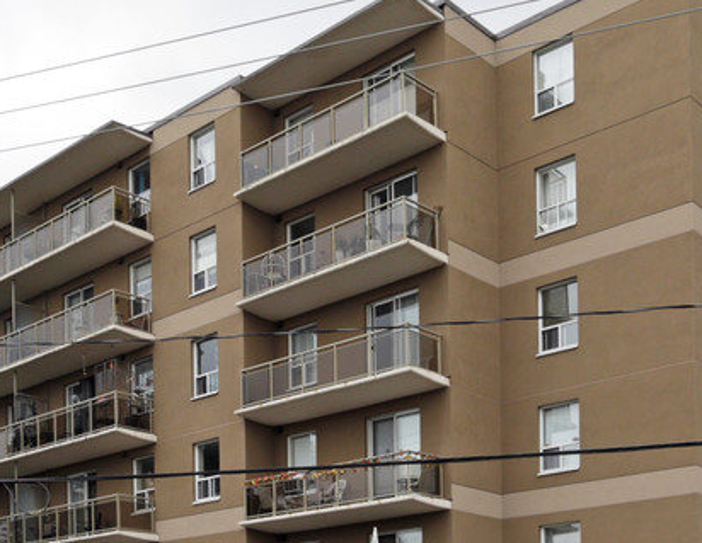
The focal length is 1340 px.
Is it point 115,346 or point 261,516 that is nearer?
point 261,516

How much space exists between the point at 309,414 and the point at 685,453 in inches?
369

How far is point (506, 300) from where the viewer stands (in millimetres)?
31200

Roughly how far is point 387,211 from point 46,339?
13.9 metres

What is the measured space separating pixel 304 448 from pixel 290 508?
2.01 meters

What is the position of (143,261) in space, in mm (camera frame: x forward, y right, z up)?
(38171, -5870, 284)

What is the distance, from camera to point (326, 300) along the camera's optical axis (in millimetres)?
32659

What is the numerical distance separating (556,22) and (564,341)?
745cm

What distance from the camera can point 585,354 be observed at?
29.4 meters

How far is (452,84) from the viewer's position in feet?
102

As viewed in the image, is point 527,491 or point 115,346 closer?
point 527,491

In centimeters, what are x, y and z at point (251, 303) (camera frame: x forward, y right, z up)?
(3298, -245, -80)

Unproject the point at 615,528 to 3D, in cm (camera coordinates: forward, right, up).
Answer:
(2809, 559, -542)

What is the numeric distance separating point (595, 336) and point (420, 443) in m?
4.60

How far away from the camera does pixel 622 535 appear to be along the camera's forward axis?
27.9 m

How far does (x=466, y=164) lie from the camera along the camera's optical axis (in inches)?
1221

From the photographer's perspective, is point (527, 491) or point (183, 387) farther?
point (183, 387)

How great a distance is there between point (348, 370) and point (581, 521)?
6.24m

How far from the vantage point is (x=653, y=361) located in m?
28.0

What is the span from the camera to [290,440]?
3358cm

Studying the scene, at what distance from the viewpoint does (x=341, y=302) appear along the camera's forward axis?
1286 inches
